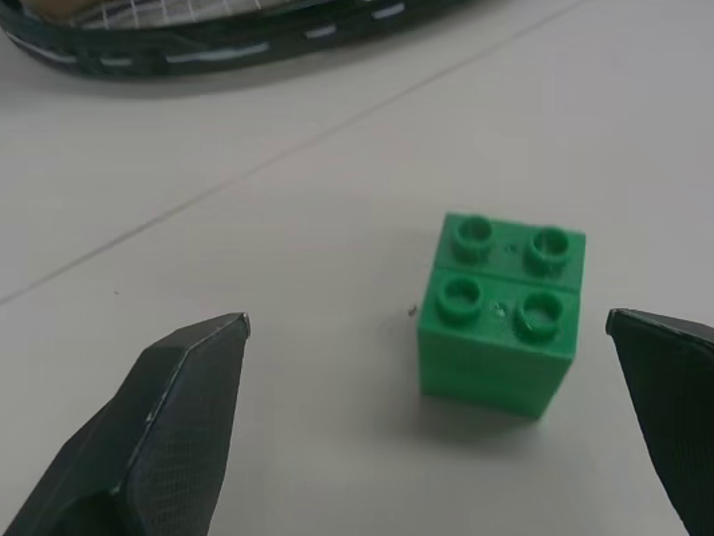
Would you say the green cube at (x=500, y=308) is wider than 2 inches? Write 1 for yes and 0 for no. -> 0
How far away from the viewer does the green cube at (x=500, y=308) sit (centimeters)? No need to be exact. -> 10
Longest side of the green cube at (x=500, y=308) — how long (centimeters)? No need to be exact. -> 4
